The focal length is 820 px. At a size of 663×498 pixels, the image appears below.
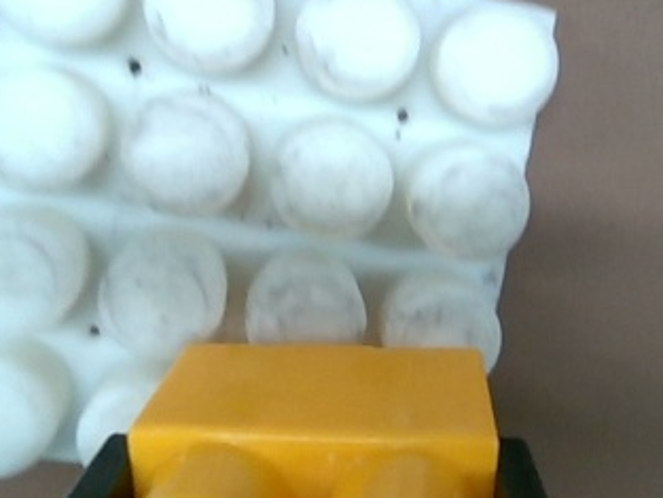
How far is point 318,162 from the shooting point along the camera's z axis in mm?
178

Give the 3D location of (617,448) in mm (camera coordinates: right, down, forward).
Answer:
(78, 54, 227)

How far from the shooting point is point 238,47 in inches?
6.77

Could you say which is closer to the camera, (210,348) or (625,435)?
(210,348)

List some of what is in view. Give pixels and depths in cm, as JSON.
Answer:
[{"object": "yellow block", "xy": [323, 437], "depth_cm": 14.2}]

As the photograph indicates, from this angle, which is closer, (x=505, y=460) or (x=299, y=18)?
(x=505, y=460)

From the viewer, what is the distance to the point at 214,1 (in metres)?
0.169

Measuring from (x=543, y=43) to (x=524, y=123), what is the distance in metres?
0.024

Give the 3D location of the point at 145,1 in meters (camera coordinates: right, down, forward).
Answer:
(-0.039, -0.052, 0.170)

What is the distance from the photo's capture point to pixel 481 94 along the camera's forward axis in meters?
0.179

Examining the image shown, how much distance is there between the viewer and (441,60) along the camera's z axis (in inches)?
7.04

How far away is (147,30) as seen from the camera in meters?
0.185

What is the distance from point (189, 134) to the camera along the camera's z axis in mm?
174

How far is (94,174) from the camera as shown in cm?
18.8

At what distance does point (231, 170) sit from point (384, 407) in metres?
0.060

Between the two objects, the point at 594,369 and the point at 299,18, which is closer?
the point at 299,18

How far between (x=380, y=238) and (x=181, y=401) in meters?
0.064

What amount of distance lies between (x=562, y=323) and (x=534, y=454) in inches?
1.45
